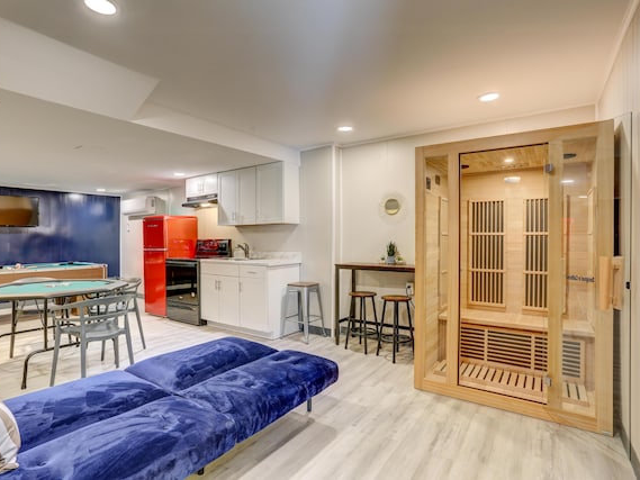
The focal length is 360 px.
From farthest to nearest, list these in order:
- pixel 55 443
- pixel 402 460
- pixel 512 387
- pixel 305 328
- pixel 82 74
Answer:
1. pixel 305 328
2. pixel 512 387
3. pixel 82 74
4. pixel 402 460
5. pixel 55 443

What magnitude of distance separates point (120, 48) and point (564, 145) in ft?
9.91

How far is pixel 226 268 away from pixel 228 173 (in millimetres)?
1523

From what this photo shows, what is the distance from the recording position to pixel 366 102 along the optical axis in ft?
10.8

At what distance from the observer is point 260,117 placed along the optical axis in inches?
143

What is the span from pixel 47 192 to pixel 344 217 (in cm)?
651

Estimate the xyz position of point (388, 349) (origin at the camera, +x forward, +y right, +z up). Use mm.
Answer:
(4173, 786, -1259)

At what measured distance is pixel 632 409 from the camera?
6.90 ft

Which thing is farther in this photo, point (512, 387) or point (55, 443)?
point (512, 387)

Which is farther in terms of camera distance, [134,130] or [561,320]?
[134,130]

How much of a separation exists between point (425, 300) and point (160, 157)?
3.65 metres

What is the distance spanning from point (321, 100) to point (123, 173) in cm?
399

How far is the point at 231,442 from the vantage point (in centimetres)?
168

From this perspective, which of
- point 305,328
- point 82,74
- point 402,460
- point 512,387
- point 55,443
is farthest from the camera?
point 305,328

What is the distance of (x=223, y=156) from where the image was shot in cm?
454

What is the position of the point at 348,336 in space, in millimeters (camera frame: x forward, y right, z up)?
(4120, 317, -1107)

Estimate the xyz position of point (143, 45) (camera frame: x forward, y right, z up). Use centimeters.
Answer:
(221, -111, 122)

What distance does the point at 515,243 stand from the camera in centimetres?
377

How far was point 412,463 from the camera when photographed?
2.05 metres

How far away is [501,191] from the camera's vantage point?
3.82 metres

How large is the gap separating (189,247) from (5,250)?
3793mm

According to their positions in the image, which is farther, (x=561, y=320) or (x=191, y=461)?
(x=561, y=320)

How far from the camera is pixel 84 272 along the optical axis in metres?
6.00
